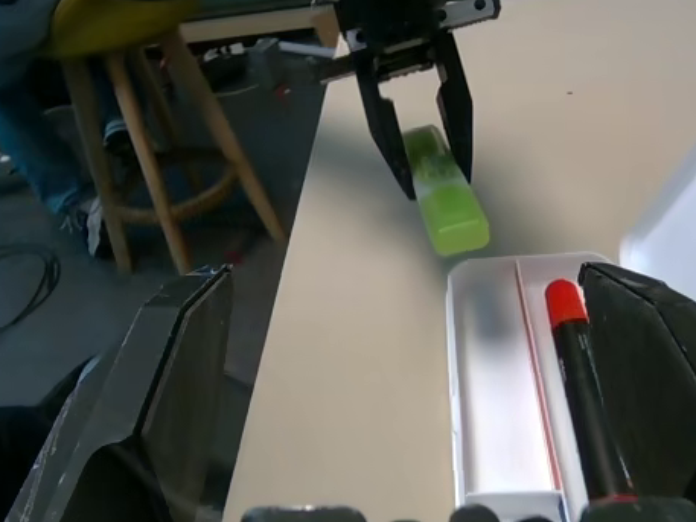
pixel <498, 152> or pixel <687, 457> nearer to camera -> pixel <687, 457>
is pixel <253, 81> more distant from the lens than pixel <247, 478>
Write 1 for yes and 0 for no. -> 1
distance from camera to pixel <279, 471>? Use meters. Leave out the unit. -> 0.260
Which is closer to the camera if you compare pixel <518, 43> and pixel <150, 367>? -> pixel <150, 367>
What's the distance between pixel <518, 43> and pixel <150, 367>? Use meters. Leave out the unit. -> 0.573
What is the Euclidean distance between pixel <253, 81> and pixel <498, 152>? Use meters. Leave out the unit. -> 2.206
